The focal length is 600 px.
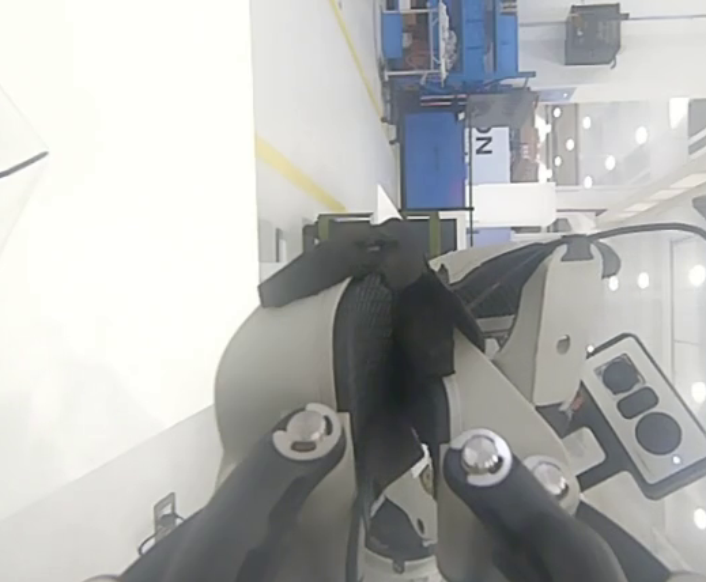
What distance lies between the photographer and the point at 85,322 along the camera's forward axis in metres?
0.367

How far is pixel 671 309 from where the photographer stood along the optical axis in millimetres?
6296

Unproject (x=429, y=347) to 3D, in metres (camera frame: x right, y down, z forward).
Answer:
(0.016, 0.011, 0.120)

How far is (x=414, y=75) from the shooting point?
5869 mm

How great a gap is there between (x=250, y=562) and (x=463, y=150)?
6445mm

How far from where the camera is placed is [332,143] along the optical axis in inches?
157.12

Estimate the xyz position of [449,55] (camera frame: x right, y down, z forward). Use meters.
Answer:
(0.987, -2.299, 5.877)

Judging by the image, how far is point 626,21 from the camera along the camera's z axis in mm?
5258

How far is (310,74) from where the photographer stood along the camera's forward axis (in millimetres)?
3545

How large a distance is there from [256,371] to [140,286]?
335 mm

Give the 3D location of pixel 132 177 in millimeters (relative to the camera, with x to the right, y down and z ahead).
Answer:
(-143, -75, 421)

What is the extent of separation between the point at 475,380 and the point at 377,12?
6223 mm

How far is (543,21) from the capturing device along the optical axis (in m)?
5.497

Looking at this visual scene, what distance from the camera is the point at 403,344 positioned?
129 mm

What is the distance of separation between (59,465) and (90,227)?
13.5 centimetres

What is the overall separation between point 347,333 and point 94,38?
13.44 inches

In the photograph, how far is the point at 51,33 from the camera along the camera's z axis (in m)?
0.342
